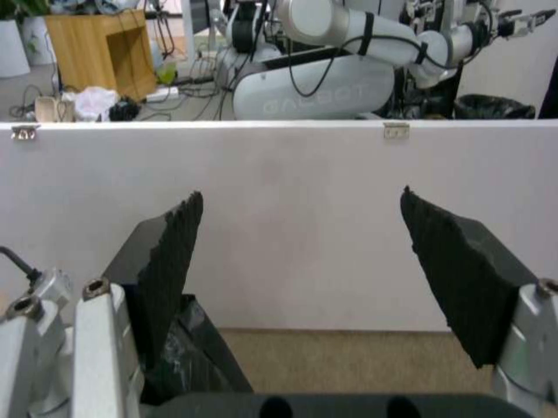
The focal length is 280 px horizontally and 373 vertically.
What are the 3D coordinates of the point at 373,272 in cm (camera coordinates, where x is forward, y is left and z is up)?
(64.4, -21.3, -10.6)

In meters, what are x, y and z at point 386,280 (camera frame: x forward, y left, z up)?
(0.652, -0.247, -0.120)

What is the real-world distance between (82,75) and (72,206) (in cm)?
174.1

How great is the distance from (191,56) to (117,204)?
274.5cm

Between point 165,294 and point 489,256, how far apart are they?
10.0 centimetres

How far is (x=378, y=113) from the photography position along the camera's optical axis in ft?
3.124

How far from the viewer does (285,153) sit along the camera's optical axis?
1.773ft

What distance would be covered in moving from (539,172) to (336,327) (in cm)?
48.1

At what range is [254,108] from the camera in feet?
2.919

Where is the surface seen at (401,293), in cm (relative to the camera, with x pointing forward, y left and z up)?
(66.6, -28.8, -14.7)

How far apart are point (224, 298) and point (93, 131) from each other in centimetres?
38.1

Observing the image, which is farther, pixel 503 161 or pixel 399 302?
pixel 399 302

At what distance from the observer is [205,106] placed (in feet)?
7.227

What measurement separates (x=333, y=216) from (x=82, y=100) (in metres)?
1.892

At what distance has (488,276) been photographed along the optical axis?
8.3 cm

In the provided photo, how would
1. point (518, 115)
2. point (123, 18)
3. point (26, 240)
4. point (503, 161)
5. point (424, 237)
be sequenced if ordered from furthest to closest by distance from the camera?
point (123, 18), point (518, 115), point (26, 240), point (503, 161), point (424, 237)

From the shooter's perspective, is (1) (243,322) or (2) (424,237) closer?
(2) (424,237)

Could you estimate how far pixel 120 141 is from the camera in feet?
1.775

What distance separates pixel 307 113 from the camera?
889 mm

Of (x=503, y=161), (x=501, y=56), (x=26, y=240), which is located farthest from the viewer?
(x=501, y=56)

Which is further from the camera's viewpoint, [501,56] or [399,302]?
[501,56]

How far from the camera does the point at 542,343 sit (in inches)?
2.75

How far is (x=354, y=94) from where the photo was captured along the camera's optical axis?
88.3cm
